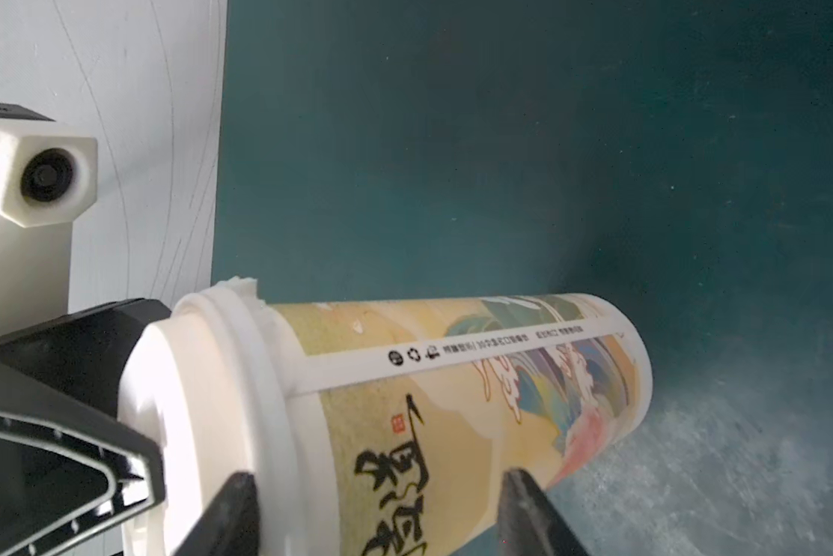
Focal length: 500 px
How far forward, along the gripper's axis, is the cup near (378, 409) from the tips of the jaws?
Approx. 27 mm
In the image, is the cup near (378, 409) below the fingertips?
No
